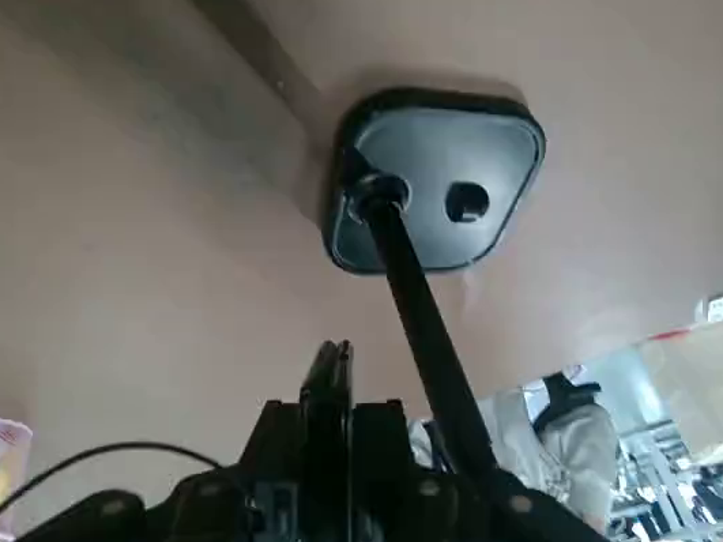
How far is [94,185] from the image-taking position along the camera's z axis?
0.931 feet

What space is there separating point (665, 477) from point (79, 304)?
548.4cm

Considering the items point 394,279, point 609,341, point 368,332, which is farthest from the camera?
point 609,341

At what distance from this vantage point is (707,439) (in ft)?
6.029

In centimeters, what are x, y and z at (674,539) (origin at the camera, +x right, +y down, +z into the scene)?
(258.4, 222.0, 430.6)

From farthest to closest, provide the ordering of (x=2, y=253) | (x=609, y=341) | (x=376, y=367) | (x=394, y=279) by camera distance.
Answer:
(x=609, y=341) > (x=376, y=367) > (x=2, y=253) > (x=394, y=279)

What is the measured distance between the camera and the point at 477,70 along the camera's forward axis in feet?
0.876

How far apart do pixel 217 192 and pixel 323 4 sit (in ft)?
0.406

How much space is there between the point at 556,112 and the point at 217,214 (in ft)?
0.682

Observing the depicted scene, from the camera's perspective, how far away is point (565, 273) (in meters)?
0.444

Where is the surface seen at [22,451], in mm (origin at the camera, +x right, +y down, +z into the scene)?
(-313, 167, 490)

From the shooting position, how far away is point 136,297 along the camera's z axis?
1.205 ft

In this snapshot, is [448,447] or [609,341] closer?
[448,447]

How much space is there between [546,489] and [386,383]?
603 millimetres

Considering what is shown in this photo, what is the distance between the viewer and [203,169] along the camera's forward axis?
288 millimetres

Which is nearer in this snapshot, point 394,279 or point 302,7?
point 302,7

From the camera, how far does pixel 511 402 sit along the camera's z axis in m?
1.068

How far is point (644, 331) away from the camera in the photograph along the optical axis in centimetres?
57.2

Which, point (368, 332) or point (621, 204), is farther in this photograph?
point (368, 332)

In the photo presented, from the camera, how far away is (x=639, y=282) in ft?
1.578

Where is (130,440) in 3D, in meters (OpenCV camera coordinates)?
(-0.243, 0.178, 0.557)

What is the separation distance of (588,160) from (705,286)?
0.274 meters

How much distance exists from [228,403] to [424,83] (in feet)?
1.265
